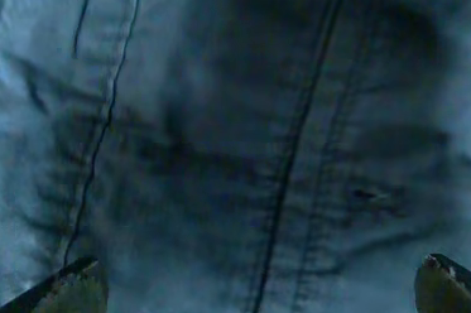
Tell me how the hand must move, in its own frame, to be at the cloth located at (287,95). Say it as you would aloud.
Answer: one centimetre to the right, two centimetres up, six centimetres forward
